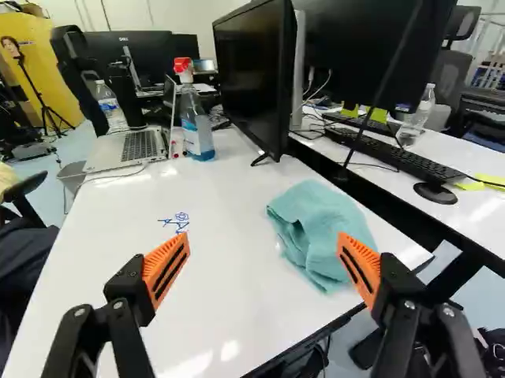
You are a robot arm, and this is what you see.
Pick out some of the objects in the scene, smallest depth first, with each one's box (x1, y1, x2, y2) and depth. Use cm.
1. teal cloth: [267, 180, 377, 294]; 30.0 cm
2. black monitor: [213, 0, 296, 161]; 45.3 cm
3. yellow sticky note: [454, 181, 485, 191]; 46.9 cm
4. black keyboard: [325, 128, 467, 183]; 47.8 cm
5. clear plastic bottle: [174, 57, 215, 161]; 54.8 cm
6. black monitor: [293, 0, 456, 112]; 54.8 cm
7. clear plastic bottle: [396, 83, 436, 146]; 61.1 cm
8. yellow sticky note: [366, 106, 387, 124]; 62.4 cm
9. silver laptop: [83, 75, 177, 173]; 63.5 cm
10. black keyboard: [121, 130, 158, 161]; 66.4 cm
11. black keyboard: [322, 113, 401, 136]; 67.2 cm
12. yellow sticky note: [341, 104, 359, 118]; 68.9 cm
13. gray trash bin: [57, 161, 86, 196]; 130.8 cm
14. black monitor: [84, 31, 200, 86]; 133.2 cm

